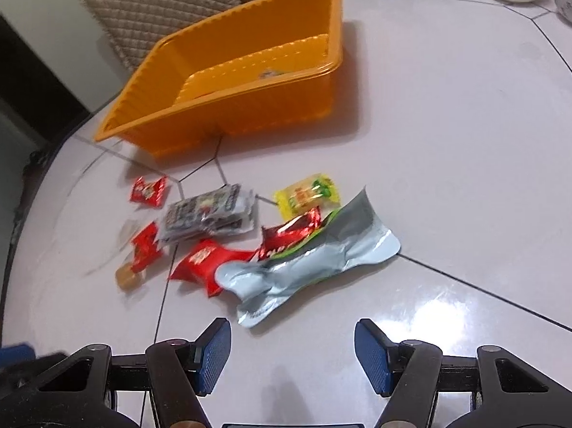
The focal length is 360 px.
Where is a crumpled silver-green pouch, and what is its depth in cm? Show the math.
Location: (307, 261)
Endpoints: (238, 297), (382, 221)
Span in the image = √((382 − 238)² + (297 − 221)²) = 163 px
Real span ≈ 10.9 cm
Distance from the camera = focal length × real span ÷ span in the image = 360 × 10.9 ÷ 163 = 24.1 cm
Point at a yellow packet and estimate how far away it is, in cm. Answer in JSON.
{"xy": [305, 194], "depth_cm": 26.4}
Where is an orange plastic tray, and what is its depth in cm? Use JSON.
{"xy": [216, 119], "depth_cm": 32.7}
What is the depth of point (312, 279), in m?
0.227
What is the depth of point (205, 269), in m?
0.238
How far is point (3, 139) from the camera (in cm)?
215.9
